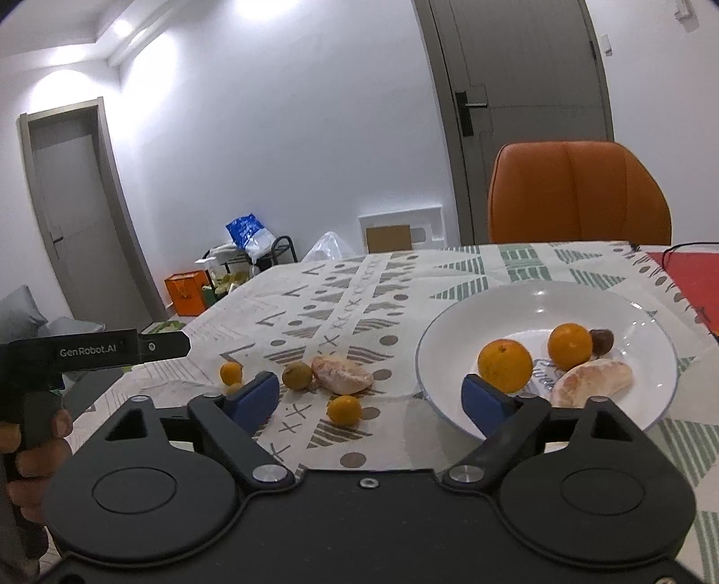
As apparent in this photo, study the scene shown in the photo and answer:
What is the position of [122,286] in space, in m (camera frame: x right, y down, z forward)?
(-2.027, -0.086, 2.206)

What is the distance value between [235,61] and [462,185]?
5.136 ft

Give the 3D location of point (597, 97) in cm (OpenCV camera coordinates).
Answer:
(113.0, -98.7, 114.4)

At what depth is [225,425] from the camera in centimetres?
7.2

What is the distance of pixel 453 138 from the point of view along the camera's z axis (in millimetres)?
1496

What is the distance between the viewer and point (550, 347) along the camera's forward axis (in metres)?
0.24

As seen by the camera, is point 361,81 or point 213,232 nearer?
point 361,81

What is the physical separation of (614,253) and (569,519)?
1.636 ft

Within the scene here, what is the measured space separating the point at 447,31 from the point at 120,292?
2891 millimetres

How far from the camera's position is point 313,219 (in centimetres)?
193.0

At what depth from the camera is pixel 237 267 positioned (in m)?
2.16

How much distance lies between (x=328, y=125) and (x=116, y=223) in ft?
6.30

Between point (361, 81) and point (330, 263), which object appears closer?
point (330, 263)

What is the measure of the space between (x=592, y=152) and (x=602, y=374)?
0.70 m

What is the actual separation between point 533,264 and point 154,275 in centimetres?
284.6

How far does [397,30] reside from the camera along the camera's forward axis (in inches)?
51.05

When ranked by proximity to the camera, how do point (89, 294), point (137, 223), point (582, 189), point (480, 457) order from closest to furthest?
point (480, 457) → point (582, 189) → point (89, 294) → point (137, 223)

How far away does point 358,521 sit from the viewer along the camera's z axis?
4.5 cm

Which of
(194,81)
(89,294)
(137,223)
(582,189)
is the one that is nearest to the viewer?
(582,189)

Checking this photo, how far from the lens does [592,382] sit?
193 mm

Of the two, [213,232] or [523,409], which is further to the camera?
[213,232]

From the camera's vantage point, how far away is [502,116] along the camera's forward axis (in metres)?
1.37

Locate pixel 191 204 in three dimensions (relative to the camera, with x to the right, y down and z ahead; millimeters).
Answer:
(-1291, -674, 2132)
